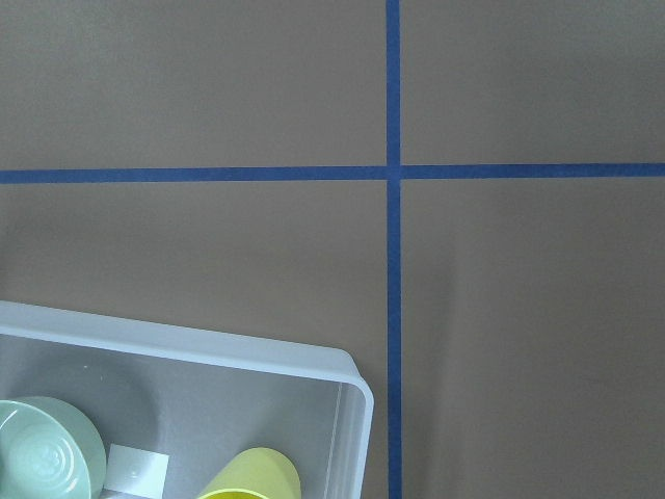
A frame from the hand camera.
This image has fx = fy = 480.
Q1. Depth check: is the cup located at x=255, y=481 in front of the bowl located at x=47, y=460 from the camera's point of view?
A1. Yes.

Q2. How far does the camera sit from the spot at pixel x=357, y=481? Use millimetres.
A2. Roughly 256 millimetres.

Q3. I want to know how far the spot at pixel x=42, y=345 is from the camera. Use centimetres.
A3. Roughly 36.3 centimetres.

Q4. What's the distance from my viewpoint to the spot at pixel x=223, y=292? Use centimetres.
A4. Roughly 35.8 centimetres.

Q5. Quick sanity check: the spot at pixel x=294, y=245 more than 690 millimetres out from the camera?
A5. No.

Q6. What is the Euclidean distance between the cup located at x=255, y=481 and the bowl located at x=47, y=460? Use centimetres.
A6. Roughly 18.6 centimetres.

